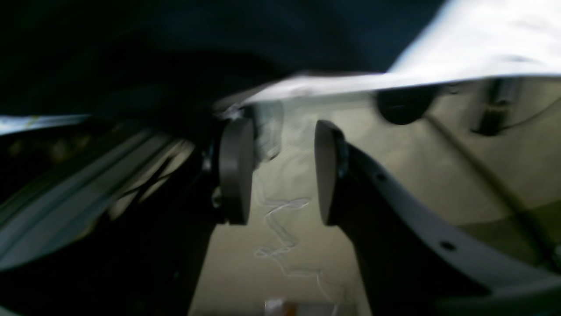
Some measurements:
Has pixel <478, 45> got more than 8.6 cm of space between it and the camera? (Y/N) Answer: Y
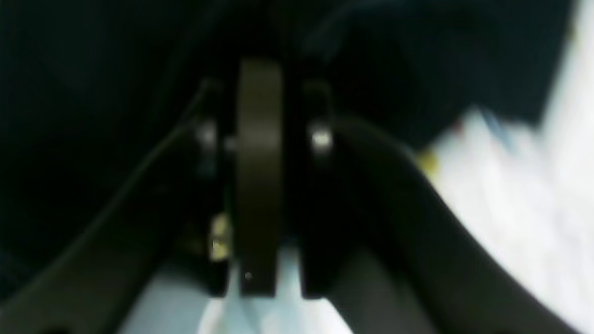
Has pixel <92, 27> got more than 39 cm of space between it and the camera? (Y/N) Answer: N
